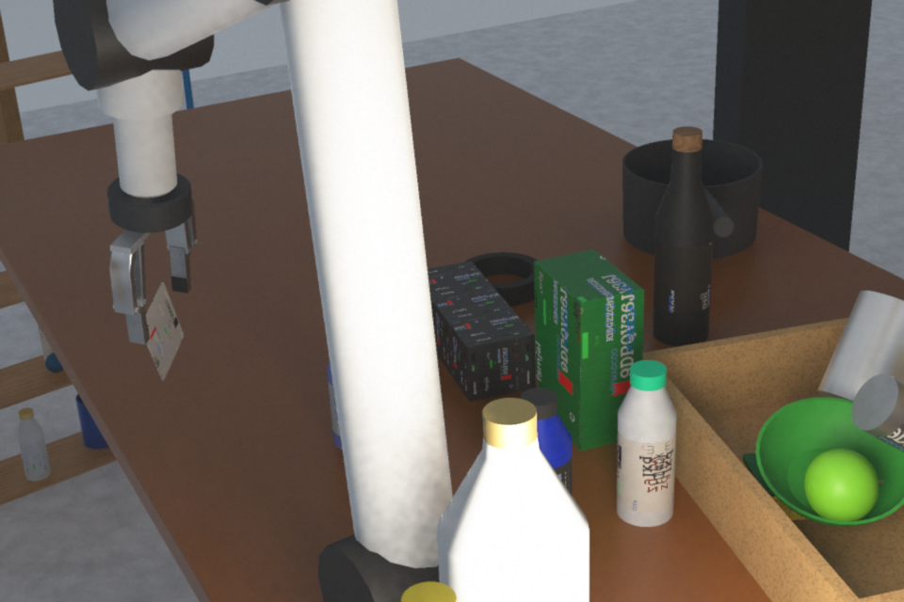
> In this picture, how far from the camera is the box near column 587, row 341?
Maybe 126cm.
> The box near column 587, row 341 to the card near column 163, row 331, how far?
It comes to 39cm.
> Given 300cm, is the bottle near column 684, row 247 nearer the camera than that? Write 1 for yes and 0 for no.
1
